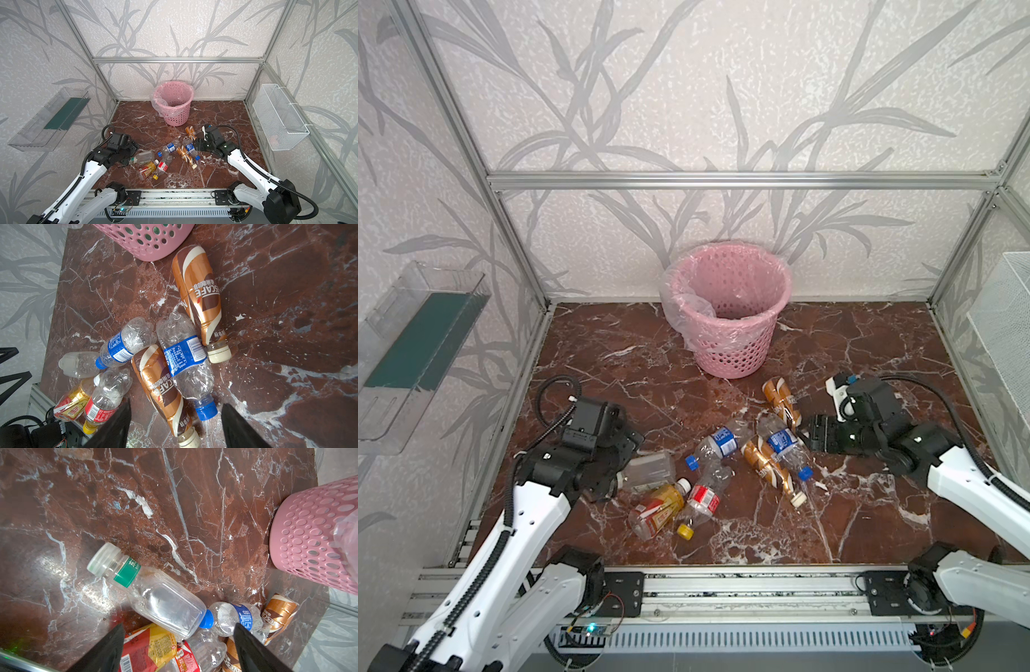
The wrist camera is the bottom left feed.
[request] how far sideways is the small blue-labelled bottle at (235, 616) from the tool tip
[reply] right 10.9 centimetres
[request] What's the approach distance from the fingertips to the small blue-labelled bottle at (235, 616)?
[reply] 10.4 centimetres
